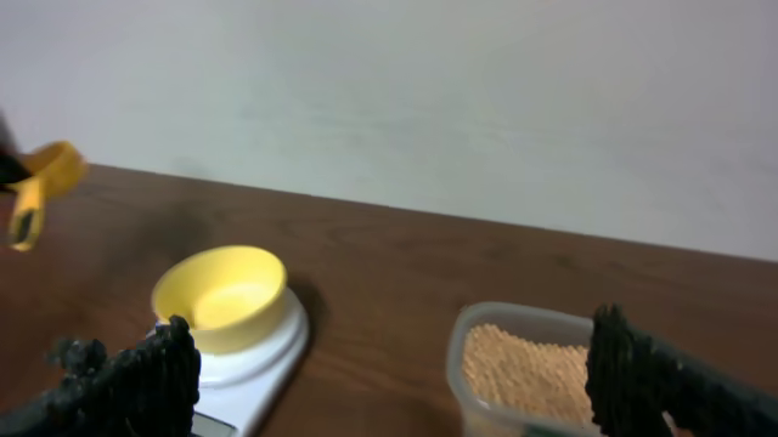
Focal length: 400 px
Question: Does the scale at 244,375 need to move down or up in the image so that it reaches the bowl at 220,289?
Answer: Up.

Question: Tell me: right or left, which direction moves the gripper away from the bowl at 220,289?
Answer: Right.

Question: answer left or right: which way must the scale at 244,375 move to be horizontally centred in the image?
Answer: Right.

